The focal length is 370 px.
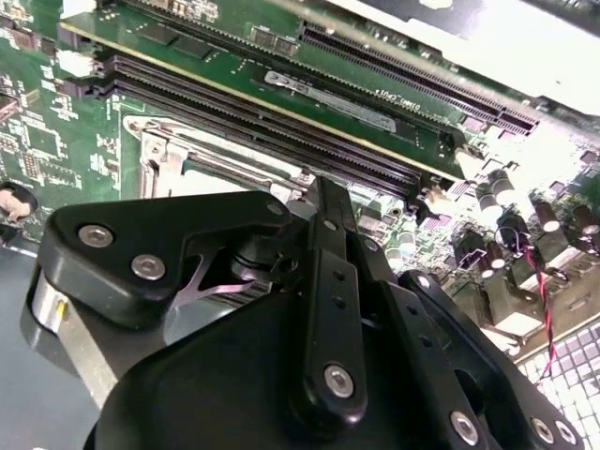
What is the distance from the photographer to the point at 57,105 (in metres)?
0.17

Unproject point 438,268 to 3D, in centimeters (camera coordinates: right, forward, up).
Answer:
(7.5, 19.9, -2.5)

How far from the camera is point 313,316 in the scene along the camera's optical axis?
76 mm

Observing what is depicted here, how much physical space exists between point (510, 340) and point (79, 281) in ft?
0.63

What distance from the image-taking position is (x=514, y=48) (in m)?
0.06

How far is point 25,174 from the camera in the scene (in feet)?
0.66

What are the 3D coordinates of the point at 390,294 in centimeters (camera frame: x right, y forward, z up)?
(2.4, 9.7, -1.9)

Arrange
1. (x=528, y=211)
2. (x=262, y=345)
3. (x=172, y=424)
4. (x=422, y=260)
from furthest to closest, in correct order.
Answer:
(x=422, y=260) → (x=528, y=211) → (x=262, y=345) → (x=172, y=424)

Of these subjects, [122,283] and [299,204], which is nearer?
[122,283]

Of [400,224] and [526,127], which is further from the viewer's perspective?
[400,224]

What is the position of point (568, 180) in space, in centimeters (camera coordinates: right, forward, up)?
(11.3, 15.4, 1.7)

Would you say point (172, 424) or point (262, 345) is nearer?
point (172, 424)

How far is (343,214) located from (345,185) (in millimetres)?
38

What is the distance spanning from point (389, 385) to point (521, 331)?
0.14 metres

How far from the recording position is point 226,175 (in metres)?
0.17

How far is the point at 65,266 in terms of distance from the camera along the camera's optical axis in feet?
0.23

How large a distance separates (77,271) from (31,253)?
0.22 meters

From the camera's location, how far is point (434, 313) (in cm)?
11.1

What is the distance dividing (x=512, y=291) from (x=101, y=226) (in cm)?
18.2

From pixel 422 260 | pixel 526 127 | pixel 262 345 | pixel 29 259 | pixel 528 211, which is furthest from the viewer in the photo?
pixel 29 259

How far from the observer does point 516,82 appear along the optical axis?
6.5cm

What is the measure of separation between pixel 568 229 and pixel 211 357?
169 mm

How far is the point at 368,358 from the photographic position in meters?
0.08
